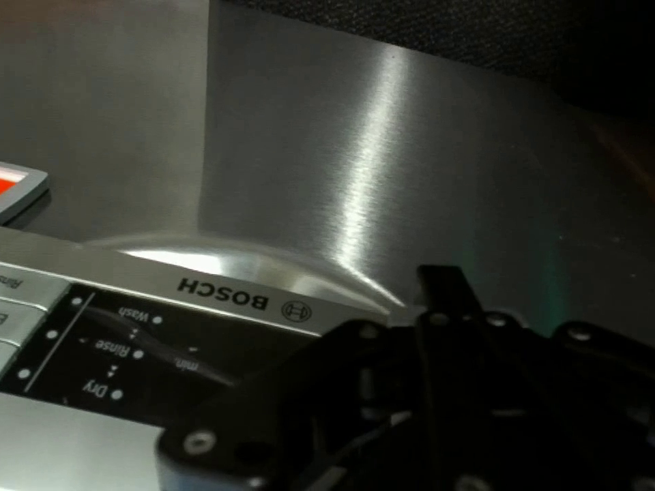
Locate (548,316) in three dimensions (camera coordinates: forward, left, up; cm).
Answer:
(25.3, -11.3, -3.7)

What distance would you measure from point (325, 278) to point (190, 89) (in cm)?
25.8

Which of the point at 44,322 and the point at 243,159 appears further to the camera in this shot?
the point at 243,159

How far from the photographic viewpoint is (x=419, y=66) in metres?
0.699

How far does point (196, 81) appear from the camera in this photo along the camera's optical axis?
44.1cm

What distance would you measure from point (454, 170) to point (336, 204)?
0.430 ft

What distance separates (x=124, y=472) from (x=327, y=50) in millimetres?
618

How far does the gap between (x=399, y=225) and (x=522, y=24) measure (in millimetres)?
648

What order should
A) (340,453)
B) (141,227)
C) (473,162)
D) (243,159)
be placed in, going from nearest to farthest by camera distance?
(340,453), (141,227), (243,159), (473,162)

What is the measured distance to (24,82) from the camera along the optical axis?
360 millimetres

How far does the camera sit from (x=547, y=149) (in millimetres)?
495

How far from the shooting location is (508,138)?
0.498 meters

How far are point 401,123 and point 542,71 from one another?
0.481 metres

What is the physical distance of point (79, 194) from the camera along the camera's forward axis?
0.258 m

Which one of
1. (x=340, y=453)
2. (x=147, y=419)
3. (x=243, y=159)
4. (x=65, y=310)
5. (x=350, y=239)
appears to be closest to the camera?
(x=340, y=453)

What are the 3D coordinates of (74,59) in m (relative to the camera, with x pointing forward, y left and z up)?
(0.422, 0.209, 0.154)

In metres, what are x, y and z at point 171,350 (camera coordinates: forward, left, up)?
(0.169, 0.052, -0.035)

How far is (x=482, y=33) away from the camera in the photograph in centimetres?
80.1

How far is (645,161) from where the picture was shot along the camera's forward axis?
1.958ft

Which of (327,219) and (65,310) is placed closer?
(65,310)

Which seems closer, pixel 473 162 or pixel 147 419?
pixel 147 419

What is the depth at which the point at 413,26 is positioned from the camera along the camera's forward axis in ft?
2.659

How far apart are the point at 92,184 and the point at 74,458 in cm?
16.7
